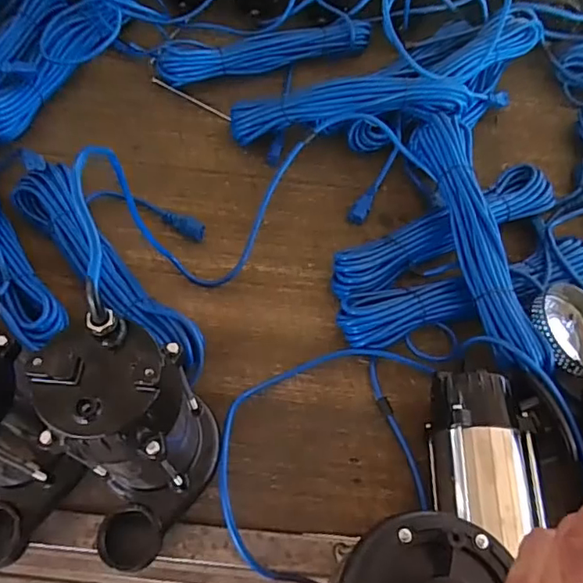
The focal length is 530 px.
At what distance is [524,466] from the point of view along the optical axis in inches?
20.47

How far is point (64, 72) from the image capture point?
827 mm

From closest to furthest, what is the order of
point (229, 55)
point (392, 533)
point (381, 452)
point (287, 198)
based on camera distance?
point (392, 533)
point (381, 452)
point (287, 198)
point (229, 55)

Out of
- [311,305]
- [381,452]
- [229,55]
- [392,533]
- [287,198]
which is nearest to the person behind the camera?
[392,533]

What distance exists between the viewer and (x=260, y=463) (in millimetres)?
583

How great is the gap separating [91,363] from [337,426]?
1.085 feet

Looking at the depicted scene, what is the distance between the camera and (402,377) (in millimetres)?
641

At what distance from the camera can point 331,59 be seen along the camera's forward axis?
0.927m

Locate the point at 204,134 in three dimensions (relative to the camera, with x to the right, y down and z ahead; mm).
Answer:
(-134, -242, 818)

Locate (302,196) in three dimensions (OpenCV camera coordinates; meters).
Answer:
(0.016, -0.138, 0.768)

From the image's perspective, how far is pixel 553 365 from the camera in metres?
0.577

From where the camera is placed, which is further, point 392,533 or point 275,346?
point 275,346

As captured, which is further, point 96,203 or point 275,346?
point 96,203

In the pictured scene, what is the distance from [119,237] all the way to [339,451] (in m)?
0.397

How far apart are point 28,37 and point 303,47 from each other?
436 millimetres

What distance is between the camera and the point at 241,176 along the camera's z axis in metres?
0.777

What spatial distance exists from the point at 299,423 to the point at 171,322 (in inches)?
7.35

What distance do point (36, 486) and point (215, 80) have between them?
0.644 meters

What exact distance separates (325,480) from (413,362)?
166 mm

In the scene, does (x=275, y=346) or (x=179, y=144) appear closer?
(x=275, y=346)

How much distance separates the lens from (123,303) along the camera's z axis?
0.614 metres

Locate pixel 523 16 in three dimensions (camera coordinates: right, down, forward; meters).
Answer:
(0.379, -0.449, 0.867)

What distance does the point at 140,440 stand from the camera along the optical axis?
0.367 meters
